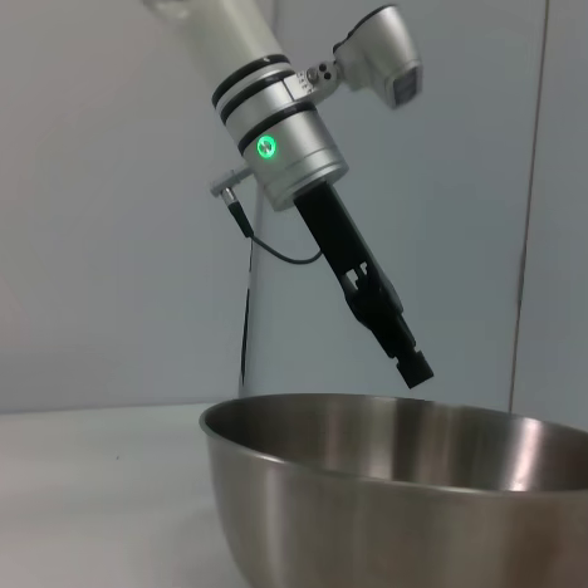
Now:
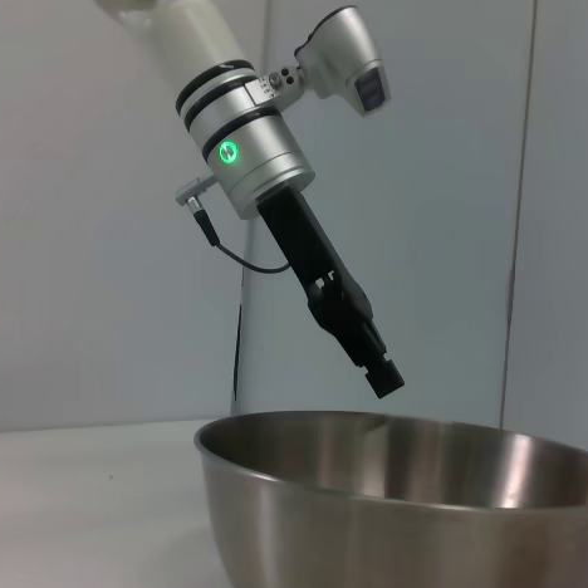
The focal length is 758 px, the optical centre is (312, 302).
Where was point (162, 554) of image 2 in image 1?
[166, 535]
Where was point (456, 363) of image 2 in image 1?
[464, 348]
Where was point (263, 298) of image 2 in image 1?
[273, 283]
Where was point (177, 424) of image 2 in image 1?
[184, 407]
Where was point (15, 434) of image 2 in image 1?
[22, 414]
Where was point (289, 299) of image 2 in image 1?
[297, 283]
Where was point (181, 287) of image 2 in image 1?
[188, 269]
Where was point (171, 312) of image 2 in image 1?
[178, 295]
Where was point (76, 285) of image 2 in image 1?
[83, 267]
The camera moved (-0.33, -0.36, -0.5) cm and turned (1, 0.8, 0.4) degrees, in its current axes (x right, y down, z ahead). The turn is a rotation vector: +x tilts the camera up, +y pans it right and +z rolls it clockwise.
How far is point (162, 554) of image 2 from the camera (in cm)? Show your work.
Same point in image 1: (166, 535)
Lens distortion: small
Without the rotation = (166, 535) rotated by (-1, -0.8, -0.4) degrees = (156, 551)
Disparity in x = 156 - 162 = -6 px, too small to triangulate
Depth by eye ≈ 47.8 cm
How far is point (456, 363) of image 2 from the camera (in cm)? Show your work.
Same point in image 1: (464, 348)
Lens distortion: small
Without the rotation = (464, 348) rotated by (-1, -0.8, -0.4) degrees = (454, 360)
Disparity in y = 360 - 363 = -3 px, too small to triangulate
Depth by eye ≈ 74.0 cm
